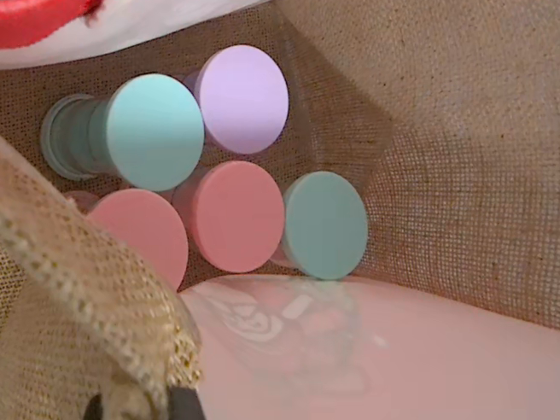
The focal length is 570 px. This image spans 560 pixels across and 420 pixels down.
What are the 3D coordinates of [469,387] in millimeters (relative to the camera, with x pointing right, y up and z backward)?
(53, -47, -201)

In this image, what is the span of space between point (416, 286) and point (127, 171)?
14.2cm

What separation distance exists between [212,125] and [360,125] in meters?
0.097

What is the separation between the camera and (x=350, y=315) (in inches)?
9.07

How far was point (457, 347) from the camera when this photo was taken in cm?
22.1

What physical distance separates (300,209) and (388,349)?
63 millimetres

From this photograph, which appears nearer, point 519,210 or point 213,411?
point 213,411

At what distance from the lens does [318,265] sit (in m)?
0.254

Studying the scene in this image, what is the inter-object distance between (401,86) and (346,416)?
0.498 ft

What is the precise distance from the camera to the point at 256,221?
0.240 meters

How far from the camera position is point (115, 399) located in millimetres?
81

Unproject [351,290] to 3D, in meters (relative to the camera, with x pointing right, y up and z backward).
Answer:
(0.025, -0.028, -0.248)

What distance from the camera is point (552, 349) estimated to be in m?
0.229

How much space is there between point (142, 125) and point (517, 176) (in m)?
0.149

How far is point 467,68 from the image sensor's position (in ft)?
0.832

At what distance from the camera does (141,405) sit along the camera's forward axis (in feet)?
0.267

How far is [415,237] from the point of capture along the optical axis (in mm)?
285

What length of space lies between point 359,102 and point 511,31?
0.080 metres

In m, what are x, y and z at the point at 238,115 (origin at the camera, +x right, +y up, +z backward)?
(-0.018, 0.037, -0.236)
